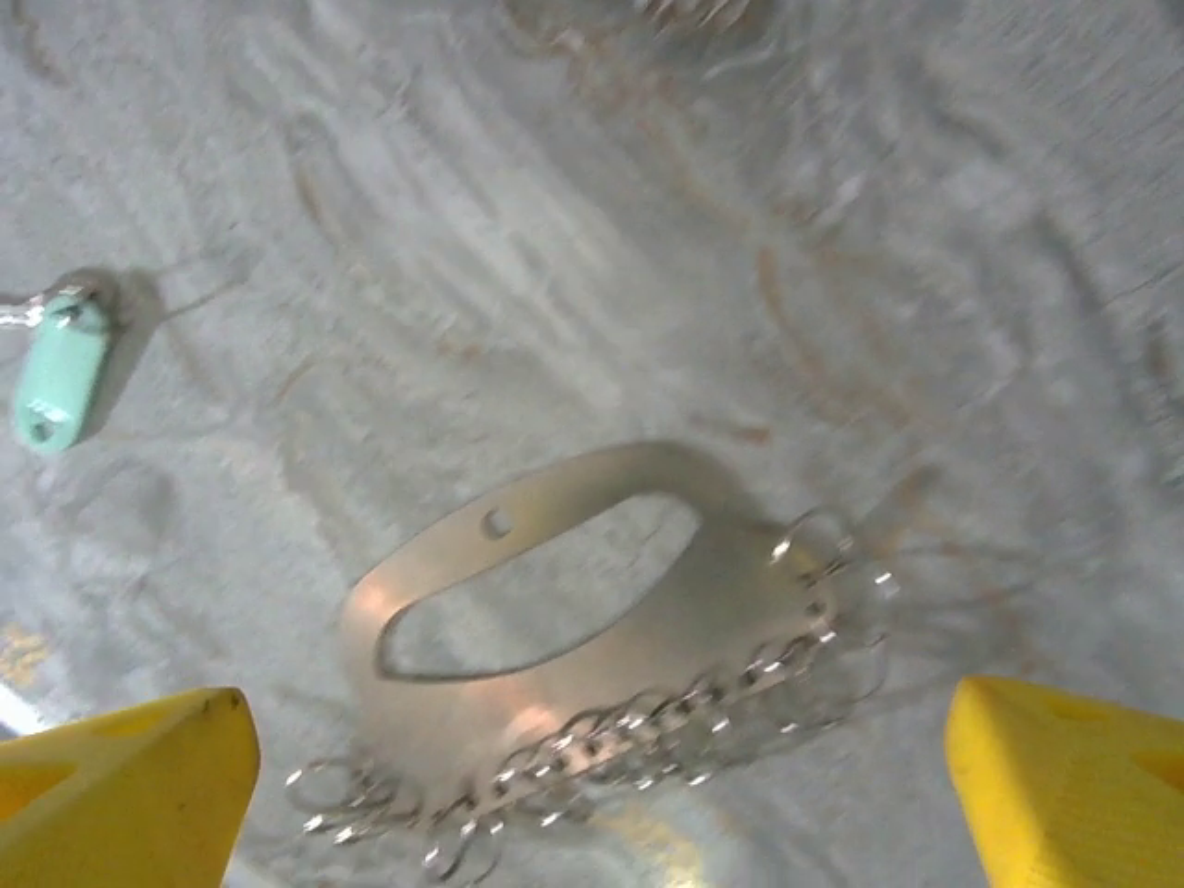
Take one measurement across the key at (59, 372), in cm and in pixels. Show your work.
Real span ≈ 5.1 cm
Edge pixels: (59, 282), (59, 452)
Span in pixels = 452 − 282 = 170 px
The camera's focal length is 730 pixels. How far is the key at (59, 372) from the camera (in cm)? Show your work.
Depth = focal length × real span ÷ span in pixels = 730 × 5.1 ÷ 170 = 21.9 cm
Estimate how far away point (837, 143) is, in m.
0.193
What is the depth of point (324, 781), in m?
0.218
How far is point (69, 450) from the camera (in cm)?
21.8
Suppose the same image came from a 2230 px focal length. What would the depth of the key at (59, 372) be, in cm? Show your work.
Depth = focal length × real span ÷ span in pixels = 2230 × 5.1 ÷ 170 = 66.9 cm
